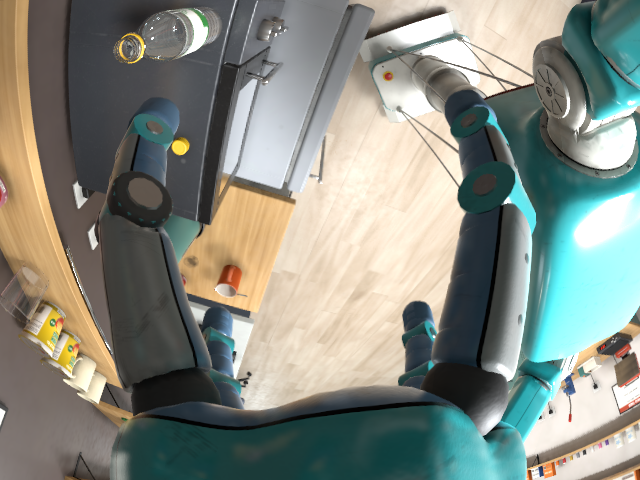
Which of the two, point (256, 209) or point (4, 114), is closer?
point (4, 114)

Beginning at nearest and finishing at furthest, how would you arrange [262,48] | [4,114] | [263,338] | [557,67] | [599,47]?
[599,47] → [557,67] → [4,114] → [262,48] → [263,338]

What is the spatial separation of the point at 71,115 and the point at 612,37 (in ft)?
2.594

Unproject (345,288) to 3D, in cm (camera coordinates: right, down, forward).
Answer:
(20.5, 39.0, 252.3)

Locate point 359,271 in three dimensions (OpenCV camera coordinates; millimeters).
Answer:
(299, 239, 2377)

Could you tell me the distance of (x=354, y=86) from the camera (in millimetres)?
1463

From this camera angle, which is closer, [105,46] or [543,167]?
[543,167]

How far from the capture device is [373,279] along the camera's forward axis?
95.73 inches

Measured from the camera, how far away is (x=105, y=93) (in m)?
0.445

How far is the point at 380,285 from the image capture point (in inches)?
97.52

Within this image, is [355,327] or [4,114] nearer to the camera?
[4,114]

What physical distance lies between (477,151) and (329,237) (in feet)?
6.869

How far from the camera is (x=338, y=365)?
11.504 feet

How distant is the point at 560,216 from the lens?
24.5 centimetres

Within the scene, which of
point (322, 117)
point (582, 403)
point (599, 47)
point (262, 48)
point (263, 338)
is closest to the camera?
point (599, 47)

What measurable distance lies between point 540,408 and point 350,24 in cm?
87.6

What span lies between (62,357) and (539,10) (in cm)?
230.7

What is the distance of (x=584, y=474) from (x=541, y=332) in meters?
2.800

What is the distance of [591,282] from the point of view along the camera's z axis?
284 mm

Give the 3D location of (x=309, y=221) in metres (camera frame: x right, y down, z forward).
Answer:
(-0.069, -0.122, 2.076)

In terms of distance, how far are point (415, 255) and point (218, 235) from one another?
1.595 metres

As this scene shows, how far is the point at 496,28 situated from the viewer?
1.156 m

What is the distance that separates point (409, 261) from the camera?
2277 mm
